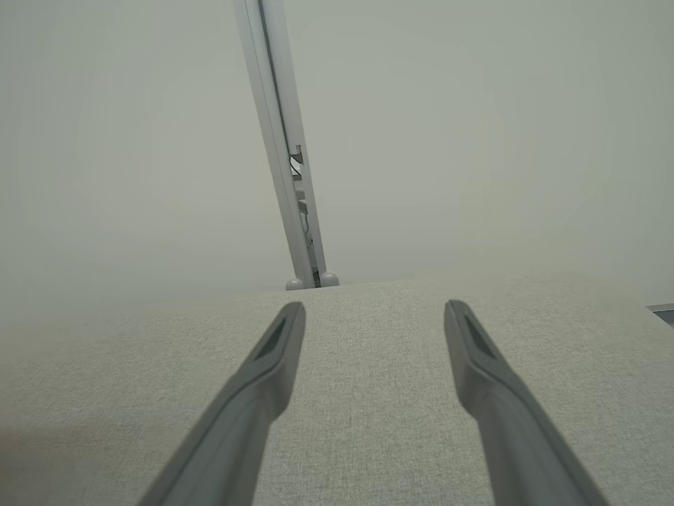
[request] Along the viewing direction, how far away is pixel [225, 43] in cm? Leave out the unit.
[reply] 59.2
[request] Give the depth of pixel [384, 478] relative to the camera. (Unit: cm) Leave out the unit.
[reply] 18.7
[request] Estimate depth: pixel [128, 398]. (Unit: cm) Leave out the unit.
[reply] 28.0
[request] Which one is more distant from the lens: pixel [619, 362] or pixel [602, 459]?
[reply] pixel [619, 362]
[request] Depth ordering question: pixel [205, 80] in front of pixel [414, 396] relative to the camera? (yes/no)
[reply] No.
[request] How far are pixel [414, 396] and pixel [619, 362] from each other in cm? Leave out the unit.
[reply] 16.8
